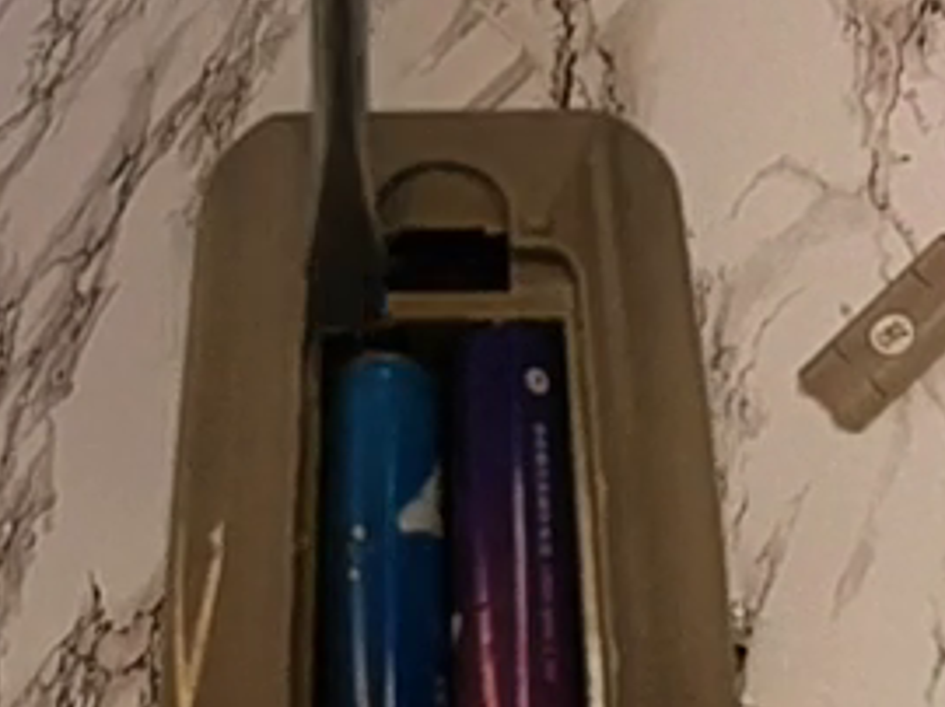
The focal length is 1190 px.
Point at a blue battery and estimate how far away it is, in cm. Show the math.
Pixel: (383, 537)
Opposite edges: (320, 598), (446, 598)
Span in pixels = 446 − 320 = 126 px
Physical span ≈ 1.0 cm
Distance = focal length × physical span ÷ span in pixels = 1190 × 1.0 ÷ 126 = 9.4 cm
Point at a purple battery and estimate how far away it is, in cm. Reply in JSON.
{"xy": [512, 554], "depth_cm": 9.2}
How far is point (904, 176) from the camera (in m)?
0.310
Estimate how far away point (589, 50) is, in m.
0.393
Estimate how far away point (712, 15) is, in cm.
37.6
